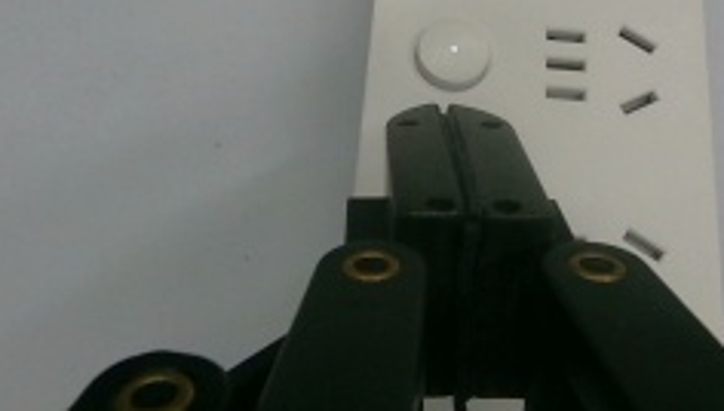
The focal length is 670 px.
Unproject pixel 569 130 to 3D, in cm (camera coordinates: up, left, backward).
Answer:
(1.5, -4.0, -12.7)

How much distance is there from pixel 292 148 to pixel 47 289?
63 millimetres

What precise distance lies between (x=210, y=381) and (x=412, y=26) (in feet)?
0.307

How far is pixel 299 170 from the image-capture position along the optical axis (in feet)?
0.516

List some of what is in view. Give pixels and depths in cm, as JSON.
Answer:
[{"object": "white power strip", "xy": [544, 23], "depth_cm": 13.5}]

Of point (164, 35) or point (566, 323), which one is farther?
point (164, 35)

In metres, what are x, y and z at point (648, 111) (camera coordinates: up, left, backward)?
(0.018, -0.056, -0.128)

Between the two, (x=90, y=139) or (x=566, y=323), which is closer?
(x=566, y=323)

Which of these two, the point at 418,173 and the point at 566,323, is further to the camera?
the point at 418,173

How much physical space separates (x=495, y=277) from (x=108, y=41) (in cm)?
12.9

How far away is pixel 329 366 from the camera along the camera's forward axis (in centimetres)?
6.1

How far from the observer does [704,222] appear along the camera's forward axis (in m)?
0.121

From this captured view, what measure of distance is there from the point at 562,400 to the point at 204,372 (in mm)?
37

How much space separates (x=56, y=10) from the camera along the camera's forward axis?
173 mm

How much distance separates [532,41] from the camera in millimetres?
133

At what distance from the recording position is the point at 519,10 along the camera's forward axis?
0.136 metres

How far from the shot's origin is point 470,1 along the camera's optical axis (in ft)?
0.449

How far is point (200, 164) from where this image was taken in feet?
0.520
